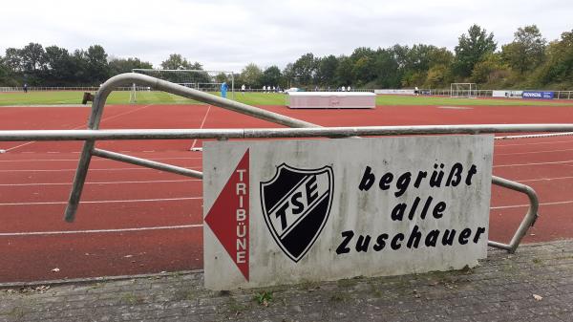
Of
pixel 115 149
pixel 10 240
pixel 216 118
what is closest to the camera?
pixel 10 240

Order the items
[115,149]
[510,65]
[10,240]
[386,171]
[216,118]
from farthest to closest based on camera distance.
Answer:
[510,65] > [216,118] > [115,149] > [10,240] > [386,171]

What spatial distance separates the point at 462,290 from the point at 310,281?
106 cm

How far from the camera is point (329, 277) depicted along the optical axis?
10.1 feet

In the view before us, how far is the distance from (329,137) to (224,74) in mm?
38385

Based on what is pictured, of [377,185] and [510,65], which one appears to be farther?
[510,65]

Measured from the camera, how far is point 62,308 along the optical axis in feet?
9.09

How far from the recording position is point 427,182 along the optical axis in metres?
3.15

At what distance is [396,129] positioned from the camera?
116 inches

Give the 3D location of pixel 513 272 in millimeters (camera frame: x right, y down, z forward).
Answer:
(1754, 864, 3373)

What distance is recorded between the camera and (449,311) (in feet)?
9.05

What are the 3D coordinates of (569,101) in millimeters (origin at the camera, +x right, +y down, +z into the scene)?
(27533, -5757, 42406)

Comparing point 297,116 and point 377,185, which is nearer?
point 377,185

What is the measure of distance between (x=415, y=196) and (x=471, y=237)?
2.00 ft

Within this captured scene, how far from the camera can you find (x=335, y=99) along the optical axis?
28453mm

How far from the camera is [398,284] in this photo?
3.11m

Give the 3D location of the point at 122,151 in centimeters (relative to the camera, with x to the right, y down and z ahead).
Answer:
(-416, -24, 1107)

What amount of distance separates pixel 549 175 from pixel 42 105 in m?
32.9

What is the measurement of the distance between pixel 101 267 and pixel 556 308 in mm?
3513

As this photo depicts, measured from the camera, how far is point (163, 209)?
5777 millimetres

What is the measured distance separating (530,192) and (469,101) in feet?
146

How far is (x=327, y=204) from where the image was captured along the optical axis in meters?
2.98

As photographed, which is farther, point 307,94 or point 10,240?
point 307,94
